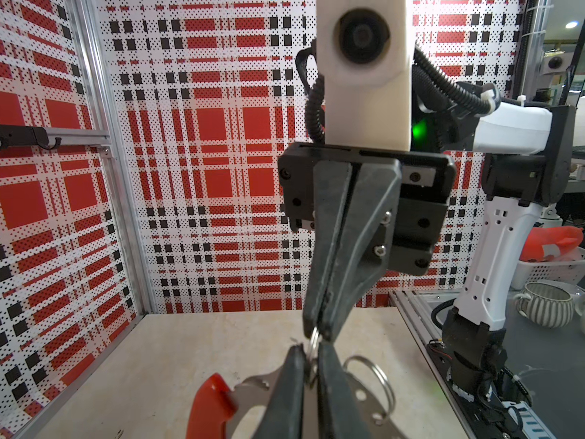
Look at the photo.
**Estimate how far from the lens the surface at x=116, y=71 is. (Unit: m)**
0.618m.

**Judging from the image, how far is the surface at x=54, y=369 from the surface at x=487, y=30? (Unit: m)**
1.179m.

**Is the surface at x=54, y=369 farther from the camera than the surface at x=446, y=331, or is it the other way around?**
The surface at x=54, y=369.

